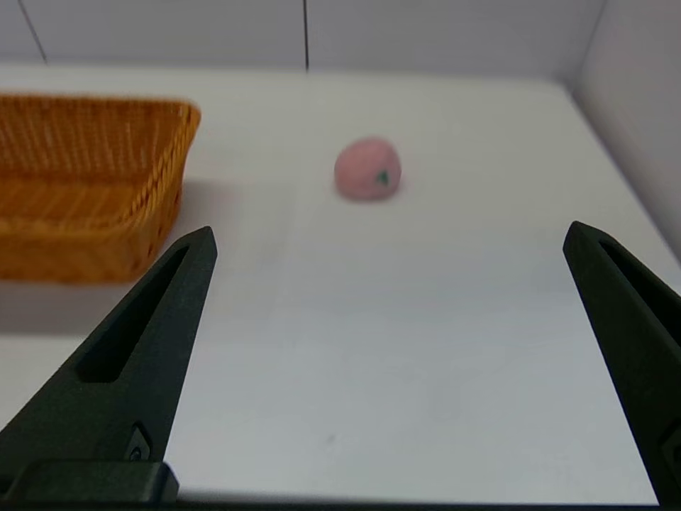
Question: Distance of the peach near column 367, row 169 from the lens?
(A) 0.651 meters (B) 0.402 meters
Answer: B

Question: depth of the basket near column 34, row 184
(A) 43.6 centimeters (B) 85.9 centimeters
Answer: A

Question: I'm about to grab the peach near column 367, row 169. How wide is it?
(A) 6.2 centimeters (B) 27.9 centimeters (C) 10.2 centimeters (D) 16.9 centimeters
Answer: A

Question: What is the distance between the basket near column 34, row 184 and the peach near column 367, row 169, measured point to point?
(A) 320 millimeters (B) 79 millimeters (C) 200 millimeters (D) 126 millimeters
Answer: A

